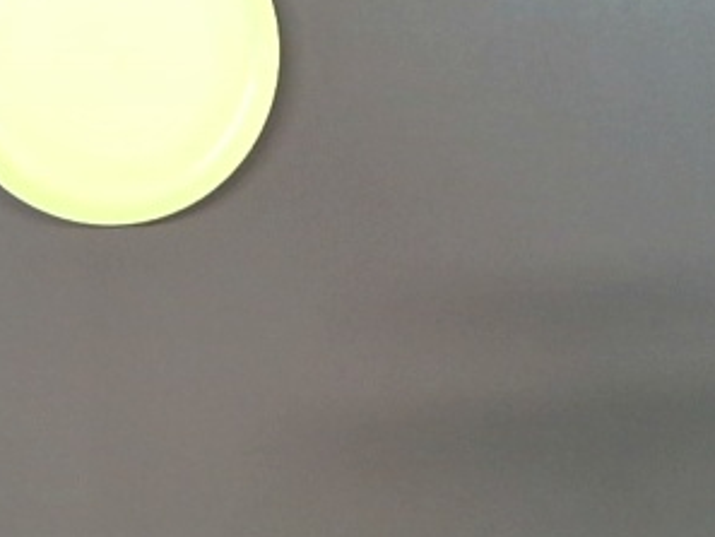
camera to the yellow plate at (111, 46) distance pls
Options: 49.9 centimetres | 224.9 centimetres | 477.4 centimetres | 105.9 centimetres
49.9 centimetres
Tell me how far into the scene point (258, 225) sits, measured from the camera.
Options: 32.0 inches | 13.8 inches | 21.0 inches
21.0 inches
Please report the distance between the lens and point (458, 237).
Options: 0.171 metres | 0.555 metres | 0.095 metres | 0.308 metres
0.555 metres
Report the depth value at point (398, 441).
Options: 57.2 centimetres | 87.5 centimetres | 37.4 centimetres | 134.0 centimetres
57.2 centimetres
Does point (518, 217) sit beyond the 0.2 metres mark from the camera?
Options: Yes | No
Yes
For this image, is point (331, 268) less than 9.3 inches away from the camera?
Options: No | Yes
No
